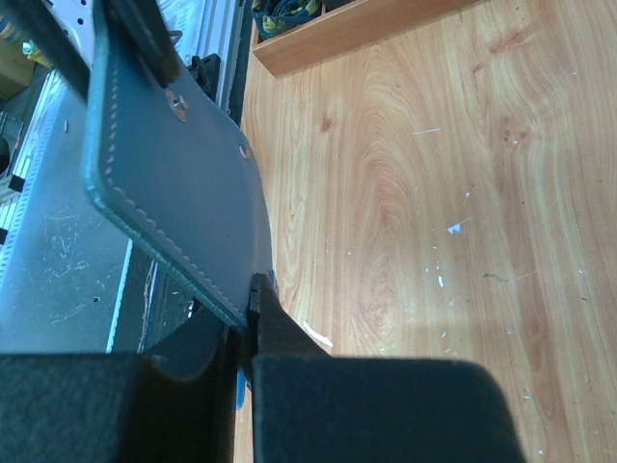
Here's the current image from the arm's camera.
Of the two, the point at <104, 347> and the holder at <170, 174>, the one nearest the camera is the holder at <170, 174>.
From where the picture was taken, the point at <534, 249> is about 294 mm away.
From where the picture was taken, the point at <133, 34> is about 82 mm away.
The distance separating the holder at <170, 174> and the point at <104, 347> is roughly 470 mm.
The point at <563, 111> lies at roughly 318 mm from the camera.
